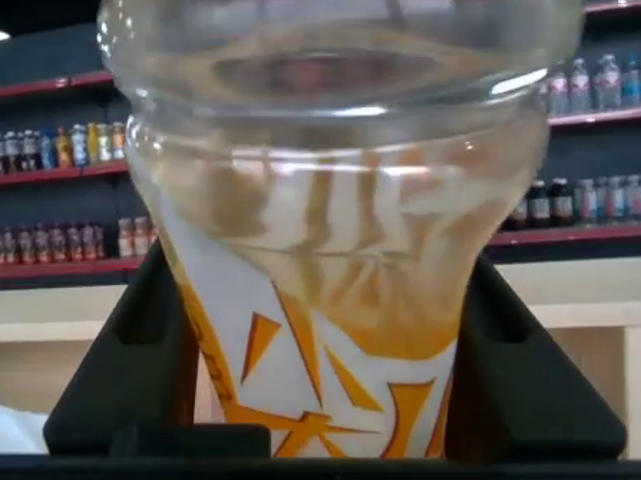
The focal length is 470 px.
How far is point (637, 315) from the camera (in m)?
0.350
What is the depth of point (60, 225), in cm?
204.1
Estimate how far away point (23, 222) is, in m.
2.167
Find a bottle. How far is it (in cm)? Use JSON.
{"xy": [633, 85], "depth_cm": 154.1}
